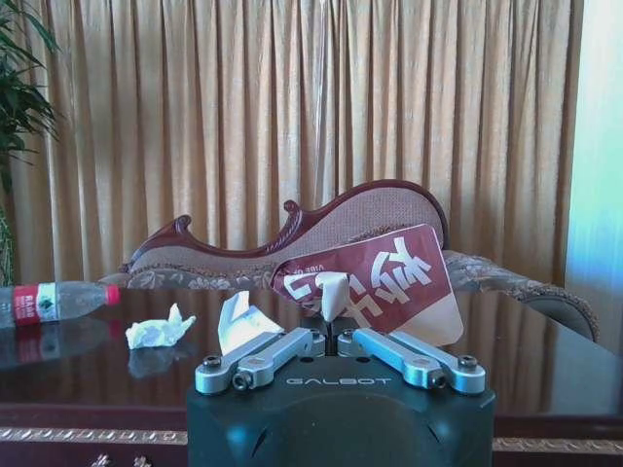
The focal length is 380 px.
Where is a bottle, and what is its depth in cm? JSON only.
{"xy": [56, 301], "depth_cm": 59.1}
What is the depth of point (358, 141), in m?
2.454
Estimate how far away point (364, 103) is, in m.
2.428
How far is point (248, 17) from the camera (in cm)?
236.3
